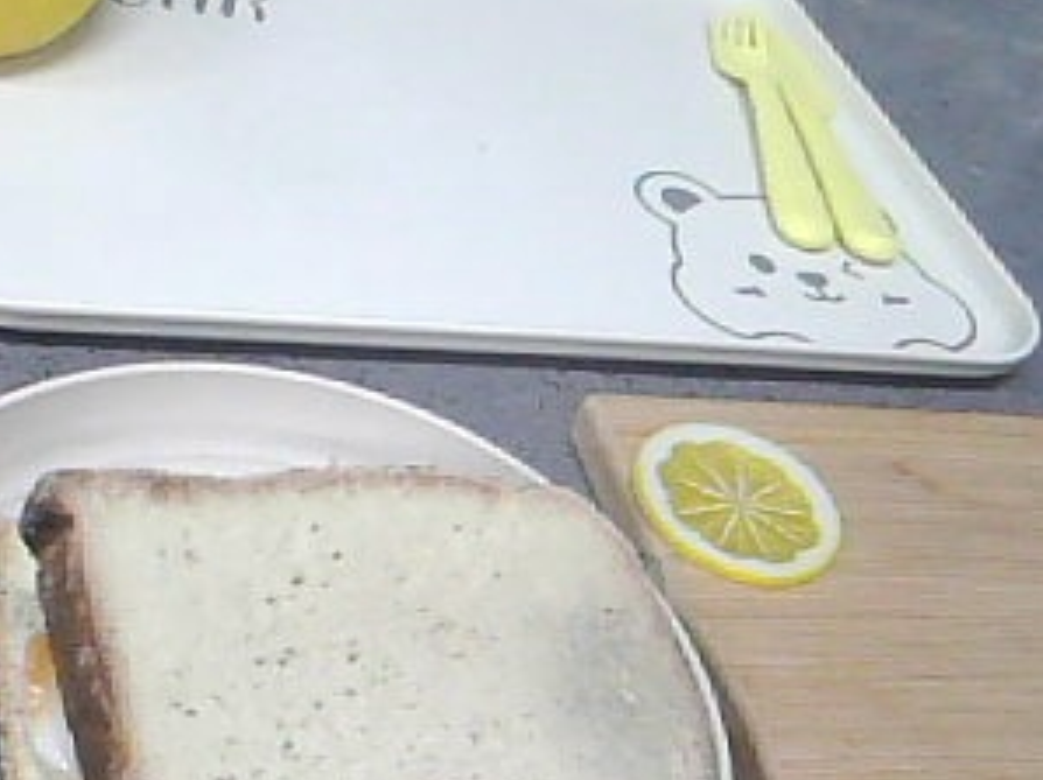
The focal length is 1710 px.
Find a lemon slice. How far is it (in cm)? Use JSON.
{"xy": [736, 501], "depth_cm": 45.4}
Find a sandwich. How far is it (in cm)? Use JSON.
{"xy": [320, 757], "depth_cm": 32.1}
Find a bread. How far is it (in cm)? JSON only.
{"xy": [411, 711], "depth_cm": 33.5}
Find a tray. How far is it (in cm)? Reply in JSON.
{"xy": [425, 145], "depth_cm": 56.5}
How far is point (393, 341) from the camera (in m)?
0.48
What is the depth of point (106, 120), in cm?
52.5
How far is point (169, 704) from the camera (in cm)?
31.2
